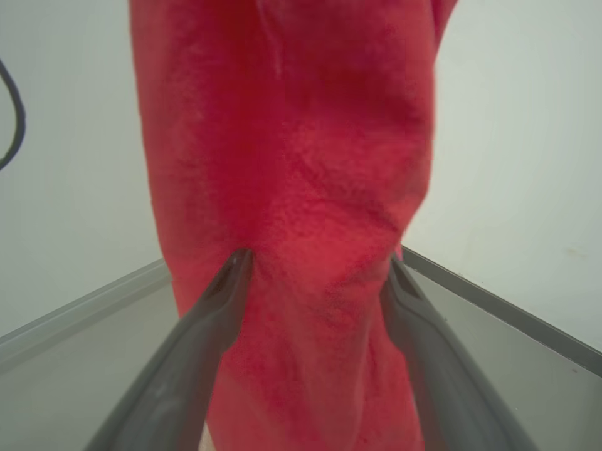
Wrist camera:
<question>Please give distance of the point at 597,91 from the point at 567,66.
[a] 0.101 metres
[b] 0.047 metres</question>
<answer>b</answer>
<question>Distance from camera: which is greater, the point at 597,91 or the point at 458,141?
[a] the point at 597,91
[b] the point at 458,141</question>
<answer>b</answer>
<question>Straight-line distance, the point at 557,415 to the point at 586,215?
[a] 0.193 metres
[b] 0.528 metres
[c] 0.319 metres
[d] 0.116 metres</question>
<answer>c</answer>
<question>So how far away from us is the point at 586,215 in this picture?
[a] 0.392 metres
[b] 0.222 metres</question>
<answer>a</answer>
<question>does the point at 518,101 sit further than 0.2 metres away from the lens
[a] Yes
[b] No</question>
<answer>a</answer>
